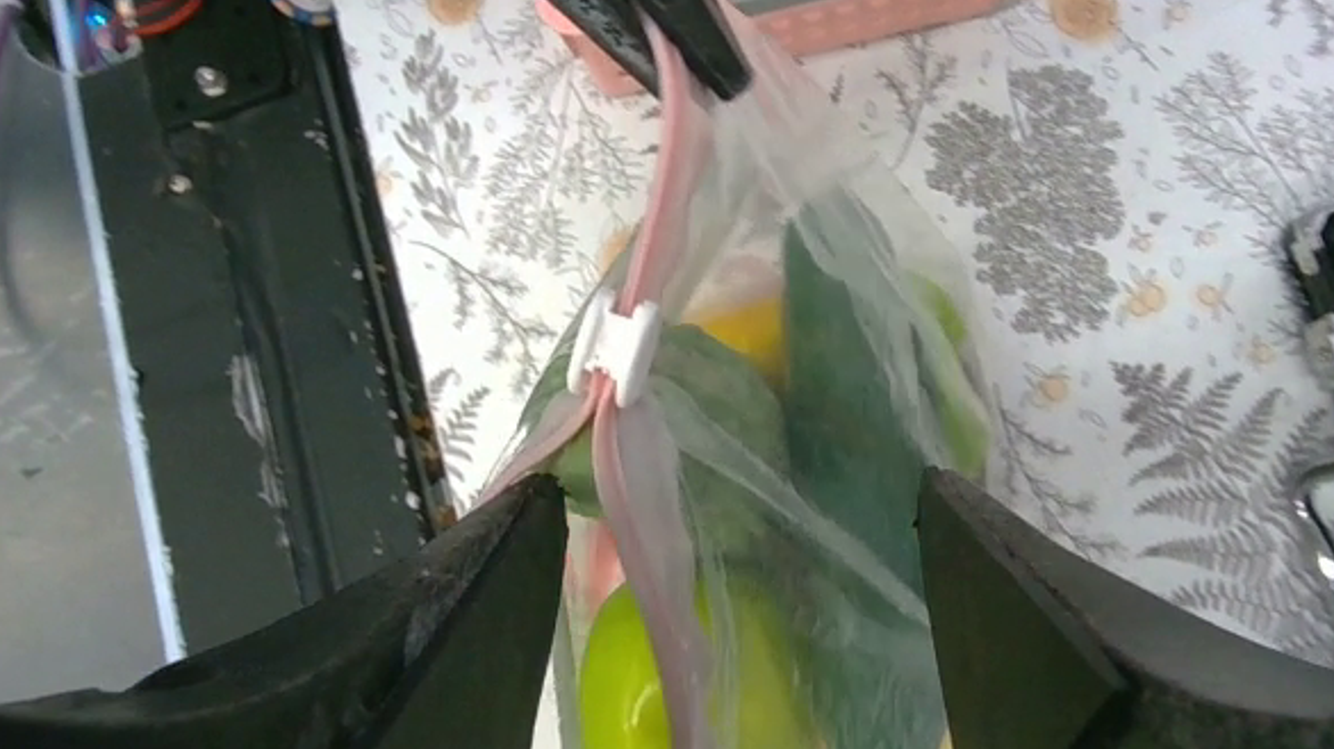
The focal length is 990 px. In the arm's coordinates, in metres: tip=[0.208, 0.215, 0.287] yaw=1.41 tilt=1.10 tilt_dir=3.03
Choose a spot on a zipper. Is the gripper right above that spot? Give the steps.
Zipper: at (647, 568)
Going straight down, the gripper lands at: (812, 559)
Gap right in the picture ≈ -0.011 m
Gap up in the picture ≈ -0.011 m
Picture right, in the arm's axes = (cos(yaw), sin(yaw)) = (cos(1.41), sin(1.41)) = (0.160, 0.987)
Picture up, in the arm's axes = (-sin(yaw), cos(yaw)) = (-0.987, 0.160)
Move = gap right × picture right + gap up × picture up = -0.011 × (0.160, 0.987) + (-0.011) × (-0.987, 0.160) = (0.009, -0.013) m
New position = tip + move = (0.208, 0.215) + (0.009, -0.013) = (0.217, 0.202) m
Length of the move = √(0.009² + (-0.013)²) = 0.016 m
Lined up (within 0.02 m)? 0.016 < 0.02, so yes
